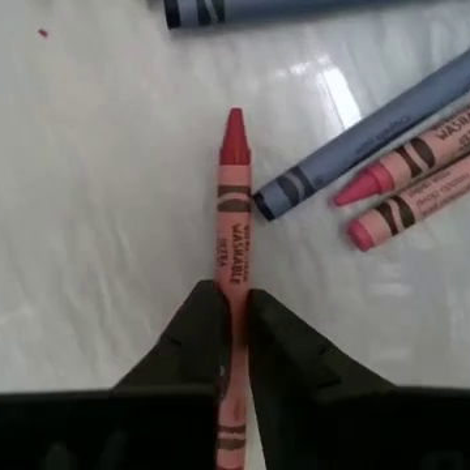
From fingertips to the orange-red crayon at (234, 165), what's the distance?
3.7 centimeters
